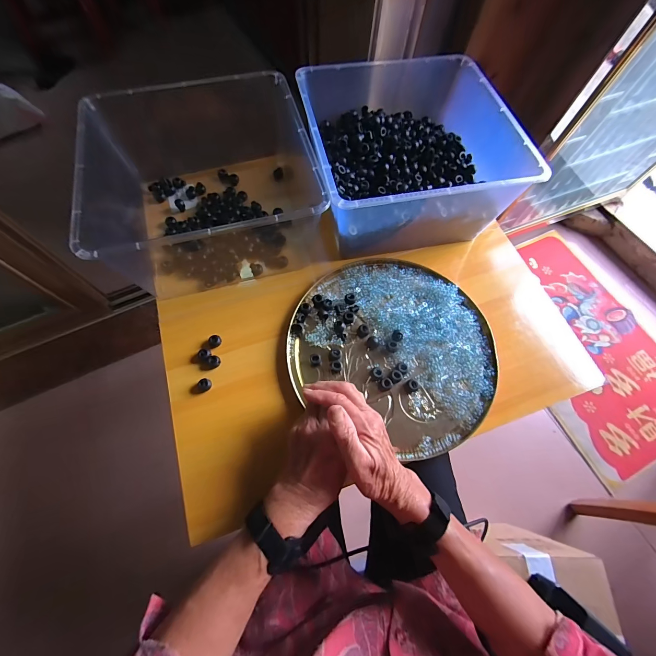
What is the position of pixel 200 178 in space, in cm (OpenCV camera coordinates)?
(-23.6, -27.7, 56.0)

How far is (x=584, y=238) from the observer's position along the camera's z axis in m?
1.191

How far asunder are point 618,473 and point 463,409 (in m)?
0.830

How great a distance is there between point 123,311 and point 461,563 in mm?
1120

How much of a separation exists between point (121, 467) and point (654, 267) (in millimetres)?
2031

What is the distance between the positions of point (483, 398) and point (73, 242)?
538 millimetres

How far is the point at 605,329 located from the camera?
1034 mm

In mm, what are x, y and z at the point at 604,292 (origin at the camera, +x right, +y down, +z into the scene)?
(1009, -131, 1105)

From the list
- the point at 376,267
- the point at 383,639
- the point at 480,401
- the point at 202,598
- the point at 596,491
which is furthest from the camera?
the point at 596,491

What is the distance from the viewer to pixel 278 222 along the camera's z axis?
1.715 ft

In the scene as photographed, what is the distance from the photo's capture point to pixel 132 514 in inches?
44.07

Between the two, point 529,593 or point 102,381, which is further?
point 102,381

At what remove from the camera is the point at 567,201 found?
110.1 cm

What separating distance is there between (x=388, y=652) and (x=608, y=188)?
4.751 feet

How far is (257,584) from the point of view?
283mm

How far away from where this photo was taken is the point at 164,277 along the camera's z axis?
0.475 m

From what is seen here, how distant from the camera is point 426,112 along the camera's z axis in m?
0.603

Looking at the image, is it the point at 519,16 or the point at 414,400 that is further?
the point at 519,16

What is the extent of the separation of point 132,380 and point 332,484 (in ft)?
3.431

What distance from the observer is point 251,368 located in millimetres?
428

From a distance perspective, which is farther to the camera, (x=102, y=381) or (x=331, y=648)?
(x=102, y=381)

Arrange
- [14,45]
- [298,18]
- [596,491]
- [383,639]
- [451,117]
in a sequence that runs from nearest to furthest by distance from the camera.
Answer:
1. [383,639]
2. [451,117]
3. [298,18]
4. [596,491]
5. [14,45]

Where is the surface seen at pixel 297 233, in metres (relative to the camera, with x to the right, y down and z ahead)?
(-0.052, -0.165, 0.529)
